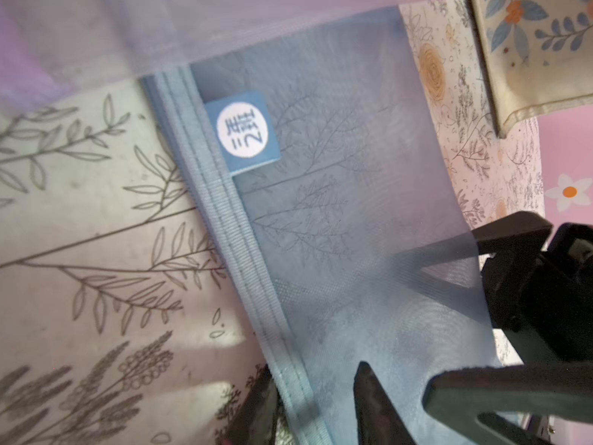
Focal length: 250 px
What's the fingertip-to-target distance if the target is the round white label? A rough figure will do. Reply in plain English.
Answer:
The distance from the fingertips to the round white label is 9cm.
